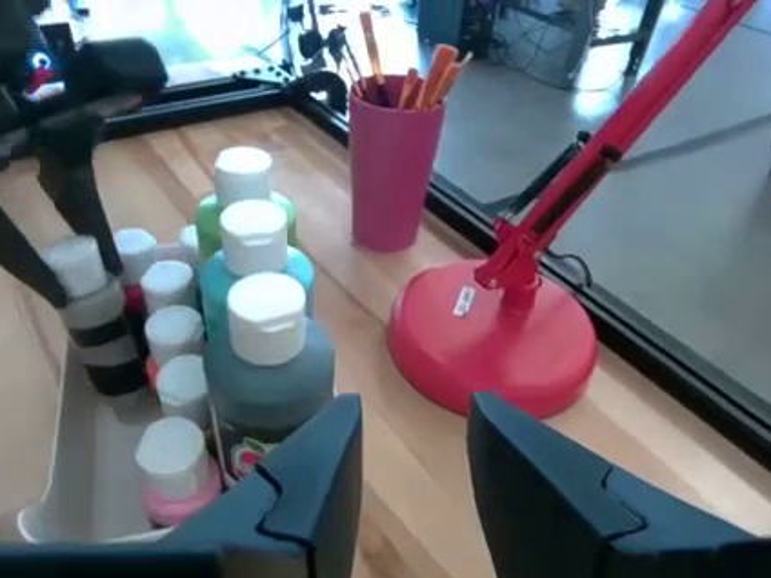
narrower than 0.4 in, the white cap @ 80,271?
No.
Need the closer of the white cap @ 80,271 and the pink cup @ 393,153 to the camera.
white cap
